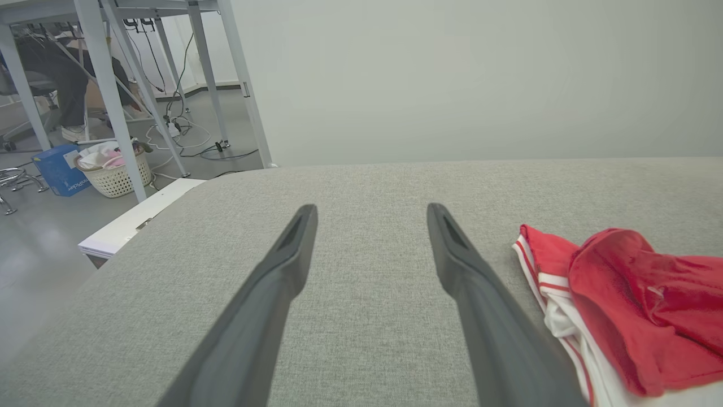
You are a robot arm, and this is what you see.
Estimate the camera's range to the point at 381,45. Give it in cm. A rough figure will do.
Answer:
roughly 56cm
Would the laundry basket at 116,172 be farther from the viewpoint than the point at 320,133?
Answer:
yes
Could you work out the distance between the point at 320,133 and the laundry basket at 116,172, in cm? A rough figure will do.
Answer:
roughly 107cm
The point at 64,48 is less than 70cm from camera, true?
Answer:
no
